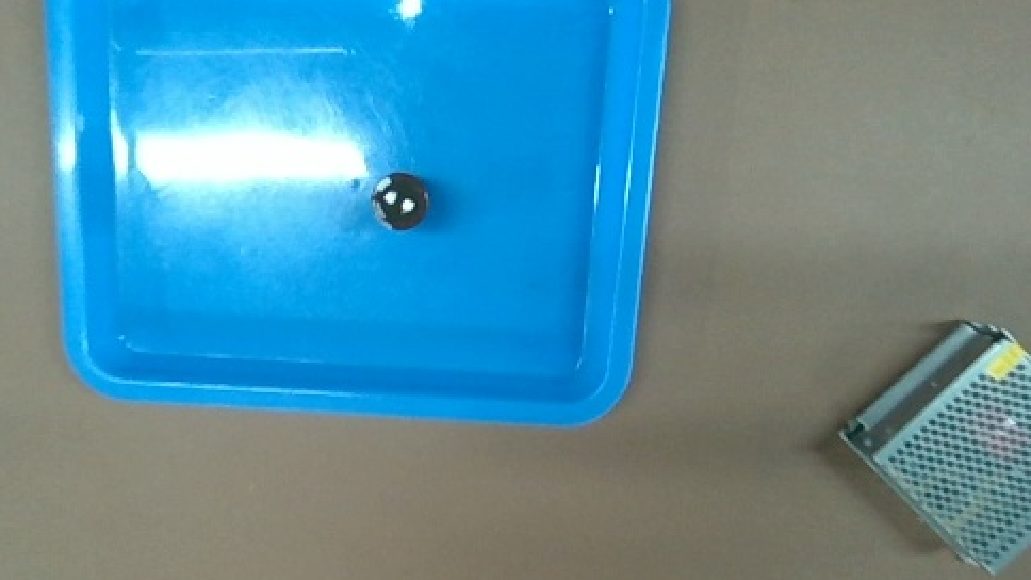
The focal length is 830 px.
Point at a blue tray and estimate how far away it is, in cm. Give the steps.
Position in the image: (252, 69)
Opposite edges: (55, 156), (648, 180)
Size in the image = √((648 − 55)² + (180 − 156)²) = 593 px
True size ≈ 33.0 cm
Depth = focal length × true size / size in the image = 830 × 33.0 / 593 = 46.2 cm
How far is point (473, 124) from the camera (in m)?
0.472
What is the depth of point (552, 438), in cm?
51.5
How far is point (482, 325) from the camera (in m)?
0.499
